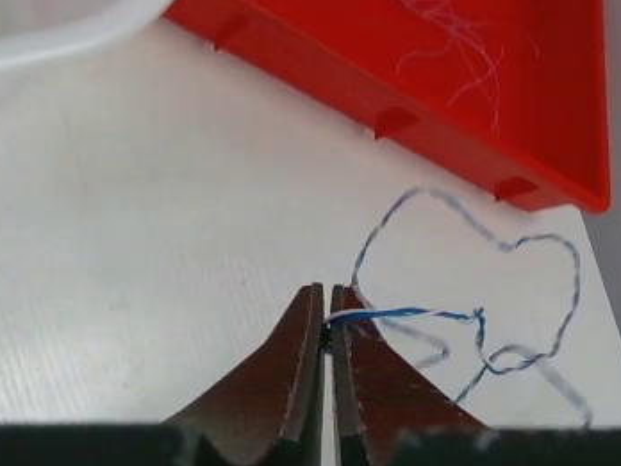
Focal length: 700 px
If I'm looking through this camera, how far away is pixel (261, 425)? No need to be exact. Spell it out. Eight centimetres.
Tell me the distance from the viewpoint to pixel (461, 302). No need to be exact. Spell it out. Fifty-six centimetres.
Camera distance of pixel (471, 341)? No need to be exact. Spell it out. Fifty-six centimetres.
